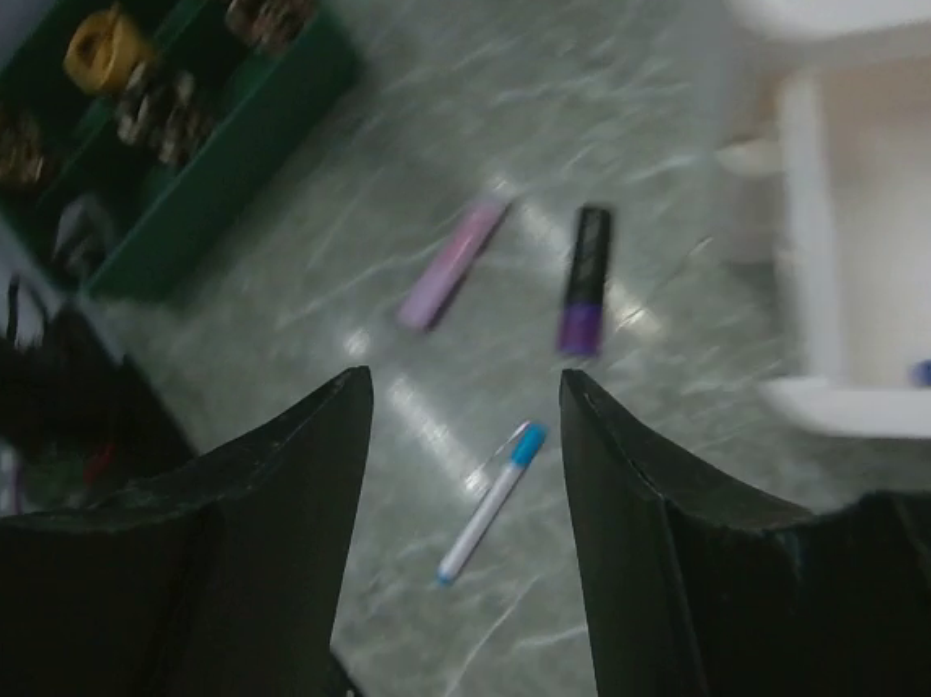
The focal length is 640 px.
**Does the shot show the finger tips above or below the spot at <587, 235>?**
The finger tips appear below the spot at <587, 235> in the shot.

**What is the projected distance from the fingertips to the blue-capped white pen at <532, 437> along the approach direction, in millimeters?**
Roughly 126mm ahead of the tips.

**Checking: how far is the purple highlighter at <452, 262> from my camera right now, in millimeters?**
About 471mm from the camera.

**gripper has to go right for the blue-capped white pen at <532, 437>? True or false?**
true

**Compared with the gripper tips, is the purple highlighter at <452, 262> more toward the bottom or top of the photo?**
The purple highlighter at <452, 262> is closer to the top edge than the gripper tips.

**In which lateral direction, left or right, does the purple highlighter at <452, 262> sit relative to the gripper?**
Confirmed: left.

